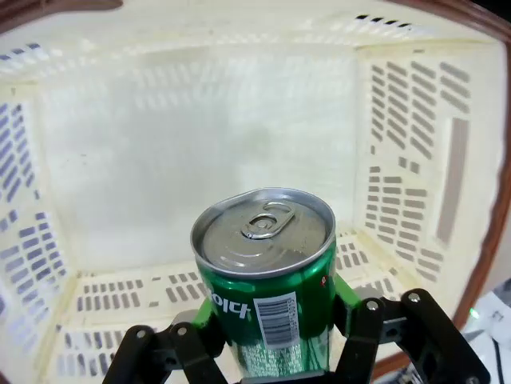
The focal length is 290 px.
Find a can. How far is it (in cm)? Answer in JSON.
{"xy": [263, 243], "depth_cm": 9.8}
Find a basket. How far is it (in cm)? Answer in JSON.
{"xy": [148, 111], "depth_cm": 26.6}
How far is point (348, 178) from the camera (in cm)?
33.8
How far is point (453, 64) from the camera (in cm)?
16.6
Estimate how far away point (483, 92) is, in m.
0.144
